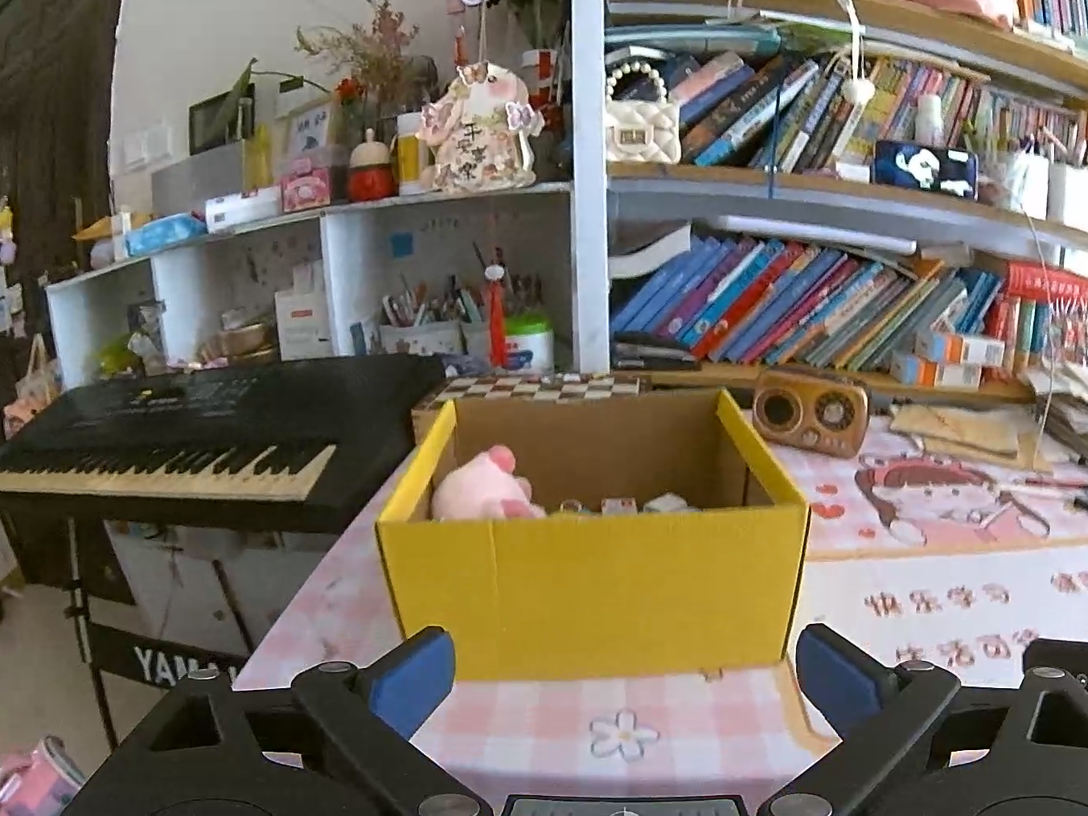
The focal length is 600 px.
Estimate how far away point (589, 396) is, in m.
0.72
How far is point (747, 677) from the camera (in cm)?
36.4
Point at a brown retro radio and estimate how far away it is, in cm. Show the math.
Position in the image: (811, 412)
Opposite edges: (802, 450), (817, 379)
Apparent size = sqrt((817 - 802)^2 + (450 - 379)^2) = 73 px
Actual size ≈ 8.5 cm
Depth = focal length * actual size / apparent size = 600 * 8.5 / 73 = 69.9 cm
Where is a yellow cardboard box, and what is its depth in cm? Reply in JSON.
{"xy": [594, 577], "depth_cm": 32.6}
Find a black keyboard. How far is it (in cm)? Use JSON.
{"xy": [192, 436], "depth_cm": 67.0}
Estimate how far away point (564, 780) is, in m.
0.30
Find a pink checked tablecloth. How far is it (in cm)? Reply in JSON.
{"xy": [626, 726], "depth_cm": 32.8}
